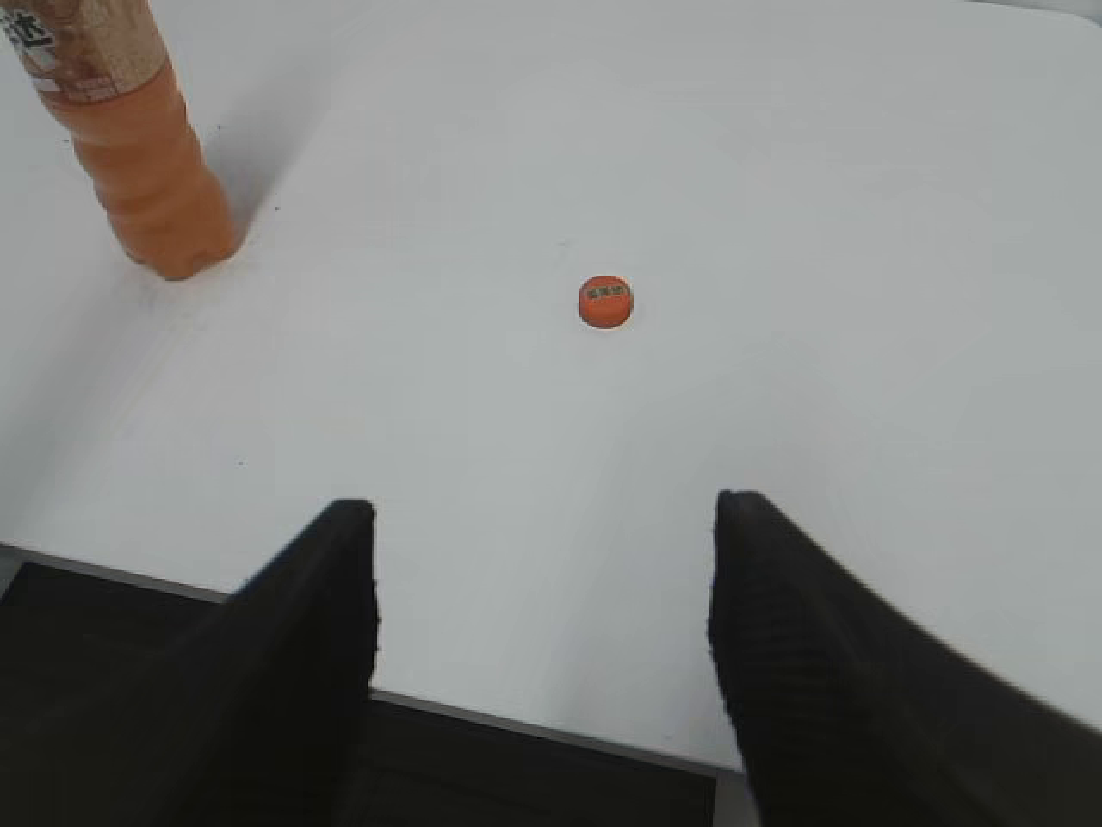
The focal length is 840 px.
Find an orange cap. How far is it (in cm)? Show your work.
Location: (606, 302)
Edges: (579, 302), (632, 302)
Apparent size = 632 - 579 = 53 px
Real size ~ 2.8 cm
Distance from the camera = focal length * real size / apparent size = 840 * 2.8 / 53 = 44.4 cm
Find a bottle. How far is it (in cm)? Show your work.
Location: (93, 55)
Edges: (76, 149), (179, 93)
Apparent size = sqrt((179 - 76)**2 + (149 - 93)**2) = 117 px
Real size ~ 5.4 cm
Distance from the camera = focal length * real size / apparent size = 840 * 5.4 / 117 = 38.8 cm
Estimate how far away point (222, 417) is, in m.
0.412
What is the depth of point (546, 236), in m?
0.485
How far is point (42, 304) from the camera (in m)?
0.456
